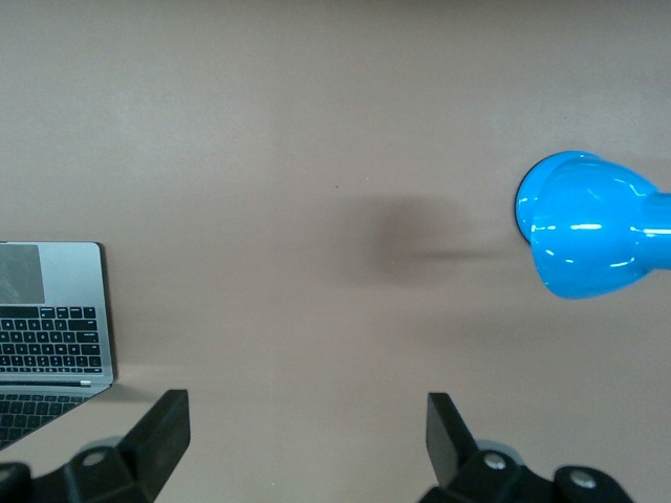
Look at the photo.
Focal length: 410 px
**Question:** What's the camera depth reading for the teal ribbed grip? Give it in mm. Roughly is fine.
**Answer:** I can't see the teal ribbed grip here.

**Question:** Along the viewing direction, how far away is the point at (206, 59)? Give it in mm. Roughly is fine.
**Answer:** The camera is 518 mm from the point at (206, 59).

